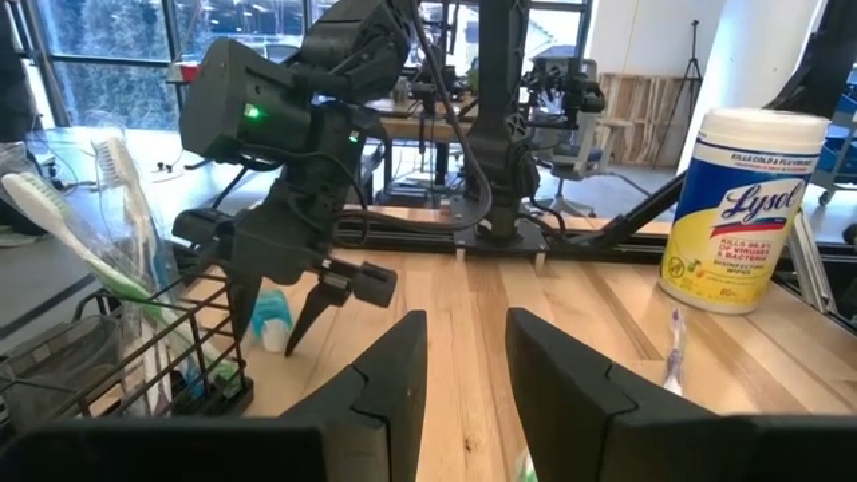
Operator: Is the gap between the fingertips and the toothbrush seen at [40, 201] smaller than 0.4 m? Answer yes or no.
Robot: yes
